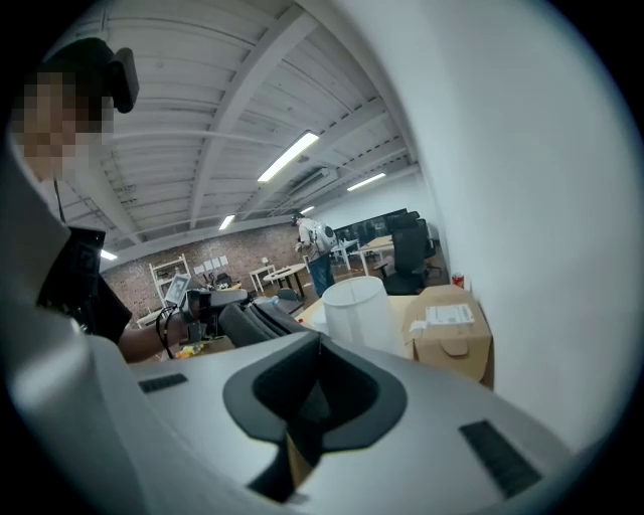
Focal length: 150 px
Input: How far does the spot at <339, 258> lie from the point of view of this shot?
Output: About 5.46 m
Input: distance camera the spot at <258, 186>
Output: About 3.55 m
Input: what is the distance from camera to the spot at <277, 179> minus the distance to the spot at <437, 282>
Output: About 1.02 m
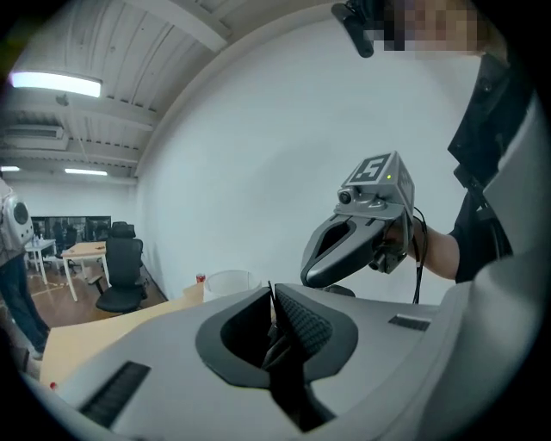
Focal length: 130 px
Input: How far does the spot at <352, 194> lie from the point of view of this shot?
Output: About 0.16 m
Input: distance camera the spot at <269, 177>
Output: About 0.54 m
Input: what is the distance from camera to the spot at <157, 190> minus the distance to the spot at <263, 121>
Output: About 0.89 m
